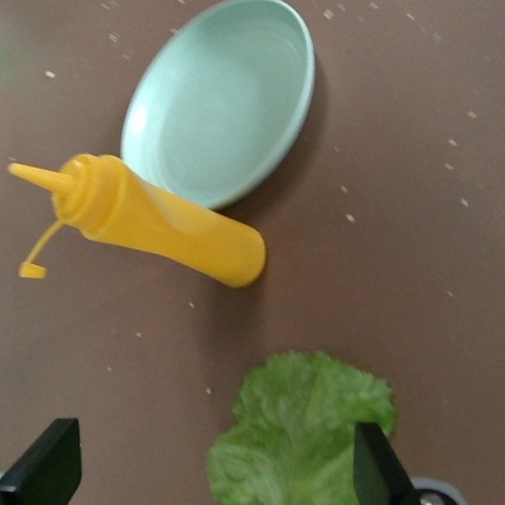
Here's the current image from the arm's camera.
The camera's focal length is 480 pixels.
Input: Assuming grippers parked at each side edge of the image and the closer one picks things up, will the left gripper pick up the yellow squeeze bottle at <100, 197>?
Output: Yes
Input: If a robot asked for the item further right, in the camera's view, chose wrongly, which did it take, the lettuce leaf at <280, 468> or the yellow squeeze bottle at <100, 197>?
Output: The yellow squeeze bottle
